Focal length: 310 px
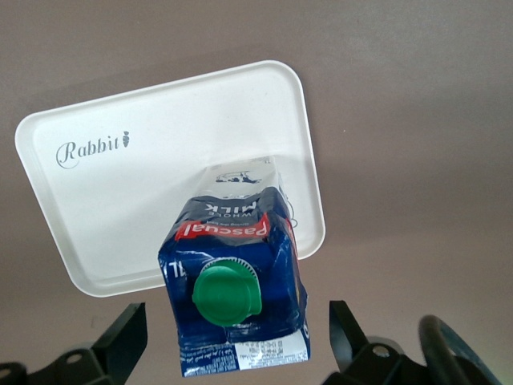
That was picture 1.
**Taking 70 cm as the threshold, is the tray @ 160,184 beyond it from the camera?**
No

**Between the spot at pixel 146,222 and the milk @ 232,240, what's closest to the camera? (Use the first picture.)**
Closer: the milk @ 232,240

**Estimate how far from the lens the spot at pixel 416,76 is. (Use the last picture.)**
Looks like 31.7 cm.

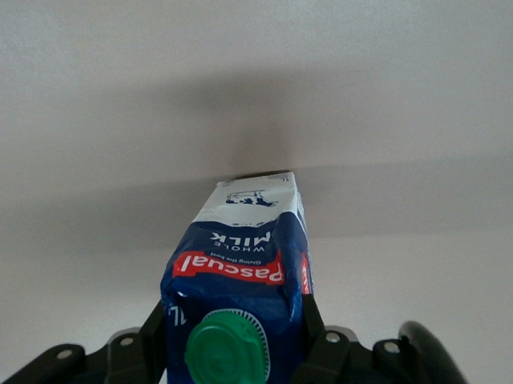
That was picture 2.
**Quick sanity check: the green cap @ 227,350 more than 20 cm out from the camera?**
No

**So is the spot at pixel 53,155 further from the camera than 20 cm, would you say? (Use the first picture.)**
Yes

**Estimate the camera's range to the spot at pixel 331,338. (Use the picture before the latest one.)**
Depth: 14.6 cm.

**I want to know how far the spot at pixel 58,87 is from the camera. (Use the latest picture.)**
The spot at pixel 58,87 sits about 28.5 cm away.

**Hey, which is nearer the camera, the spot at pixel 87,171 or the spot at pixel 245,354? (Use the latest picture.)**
The spot at pixel 245,354 is nearer the lens.

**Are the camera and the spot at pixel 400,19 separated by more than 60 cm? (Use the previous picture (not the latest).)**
No

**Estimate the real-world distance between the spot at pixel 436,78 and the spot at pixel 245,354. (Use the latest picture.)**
Close to 25.5 cm.

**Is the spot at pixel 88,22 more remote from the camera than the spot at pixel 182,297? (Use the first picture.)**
Yes

